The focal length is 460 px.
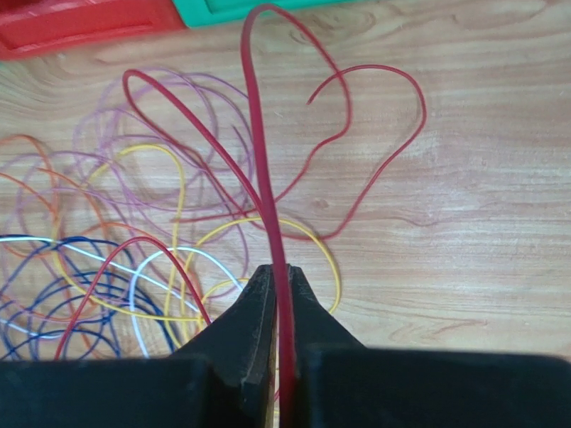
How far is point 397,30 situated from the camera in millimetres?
247

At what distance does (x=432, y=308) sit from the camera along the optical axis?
27.7 cm

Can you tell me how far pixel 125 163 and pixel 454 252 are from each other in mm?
211

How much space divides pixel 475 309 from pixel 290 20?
0.199 metres

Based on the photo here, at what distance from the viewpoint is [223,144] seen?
0.279 meters

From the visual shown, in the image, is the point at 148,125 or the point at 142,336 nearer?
the point at 148,125

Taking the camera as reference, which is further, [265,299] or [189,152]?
[189,152]

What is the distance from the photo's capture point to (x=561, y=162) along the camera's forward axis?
9.68 inches

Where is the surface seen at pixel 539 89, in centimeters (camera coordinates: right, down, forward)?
(13.2, -6.5, 24.1)

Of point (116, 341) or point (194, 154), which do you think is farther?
point (116, 341)

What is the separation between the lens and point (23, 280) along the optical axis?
332mm

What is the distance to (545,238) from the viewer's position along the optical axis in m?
0.256

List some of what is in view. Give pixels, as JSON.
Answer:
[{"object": "red cable", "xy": [260, 150]}]

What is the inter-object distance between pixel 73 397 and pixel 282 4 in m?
0.226

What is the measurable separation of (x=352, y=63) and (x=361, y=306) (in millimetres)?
145

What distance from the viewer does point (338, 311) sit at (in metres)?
0.289

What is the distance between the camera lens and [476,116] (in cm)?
24.9

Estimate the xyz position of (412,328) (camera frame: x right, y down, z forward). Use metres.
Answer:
(0.078, 0.070, 0.282)
